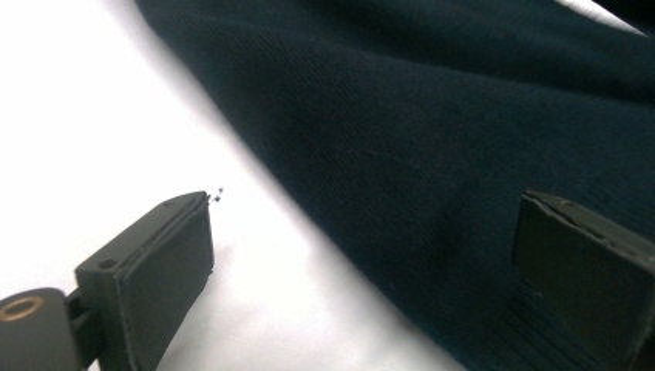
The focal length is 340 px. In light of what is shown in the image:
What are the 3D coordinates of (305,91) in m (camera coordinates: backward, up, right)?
(-0.162, 0.045, -0.010)

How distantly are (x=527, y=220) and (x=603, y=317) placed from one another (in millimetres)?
26

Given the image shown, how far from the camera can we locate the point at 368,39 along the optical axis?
0.211 m

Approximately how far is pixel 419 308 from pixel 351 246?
31 mm

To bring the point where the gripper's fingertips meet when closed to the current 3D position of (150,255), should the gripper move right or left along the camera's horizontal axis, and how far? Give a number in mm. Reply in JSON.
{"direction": "left", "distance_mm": 45}

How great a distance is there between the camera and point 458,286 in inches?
4.73

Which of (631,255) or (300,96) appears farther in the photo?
(300,96)

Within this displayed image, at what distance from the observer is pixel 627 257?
6.0 centimetres

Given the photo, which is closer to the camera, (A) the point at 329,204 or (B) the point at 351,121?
(A) the point at 329,204

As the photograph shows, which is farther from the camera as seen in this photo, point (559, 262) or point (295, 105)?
point (295, 105)

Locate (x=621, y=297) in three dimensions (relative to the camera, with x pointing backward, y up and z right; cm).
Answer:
(-6.4, -2.2, 5.6)

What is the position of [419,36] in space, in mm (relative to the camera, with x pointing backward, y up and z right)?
(-212, 94, 59)

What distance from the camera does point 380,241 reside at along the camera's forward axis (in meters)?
0.125

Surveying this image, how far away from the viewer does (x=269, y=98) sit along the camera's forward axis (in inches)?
6.31

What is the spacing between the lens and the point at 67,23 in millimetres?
149

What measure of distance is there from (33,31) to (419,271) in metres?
0.187

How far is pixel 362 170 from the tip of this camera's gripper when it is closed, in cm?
3.5

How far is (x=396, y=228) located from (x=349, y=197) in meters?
0.022

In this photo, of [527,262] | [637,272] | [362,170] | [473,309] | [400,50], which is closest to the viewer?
[637,272]

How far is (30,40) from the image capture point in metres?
0.140

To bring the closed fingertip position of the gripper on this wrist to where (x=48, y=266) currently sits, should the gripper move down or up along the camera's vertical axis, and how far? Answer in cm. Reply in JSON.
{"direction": "down", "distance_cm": 2.0}

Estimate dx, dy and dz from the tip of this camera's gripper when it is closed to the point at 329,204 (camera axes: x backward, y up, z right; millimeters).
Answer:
(-20, -1, -9)

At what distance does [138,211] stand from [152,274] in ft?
0.226

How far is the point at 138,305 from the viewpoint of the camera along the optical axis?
6.0 centimetres

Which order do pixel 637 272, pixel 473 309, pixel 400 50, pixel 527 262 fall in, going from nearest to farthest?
pixel 637 272
pixel 527 262
pixel 473 309
pixel 400 50

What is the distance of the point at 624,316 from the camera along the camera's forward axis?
63mm
